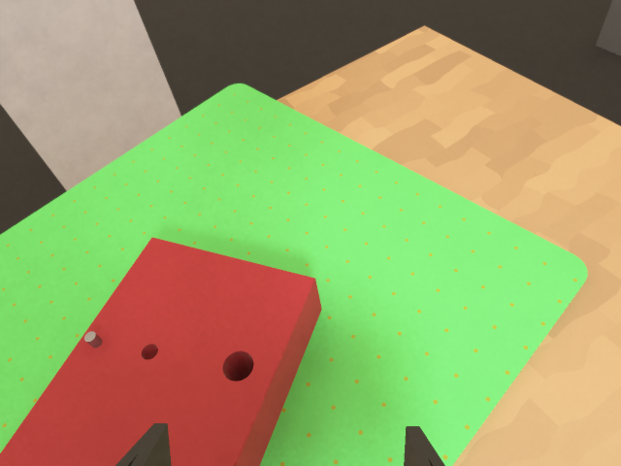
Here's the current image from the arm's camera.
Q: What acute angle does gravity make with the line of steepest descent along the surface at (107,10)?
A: 0°
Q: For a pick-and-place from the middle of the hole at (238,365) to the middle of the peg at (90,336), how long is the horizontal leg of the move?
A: 6 cm
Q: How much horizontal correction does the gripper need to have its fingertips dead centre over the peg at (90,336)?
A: 10 cm
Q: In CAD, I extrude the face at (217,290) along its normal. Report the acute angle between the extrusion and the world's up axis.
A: 0°
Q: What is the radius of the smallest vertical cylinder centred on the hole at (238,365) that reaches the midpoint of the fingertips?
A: 5 cm
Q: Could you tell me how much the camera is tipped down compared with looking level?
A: 51°
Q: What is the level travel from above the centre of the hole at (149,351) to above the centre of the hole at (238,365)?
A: 4 cm
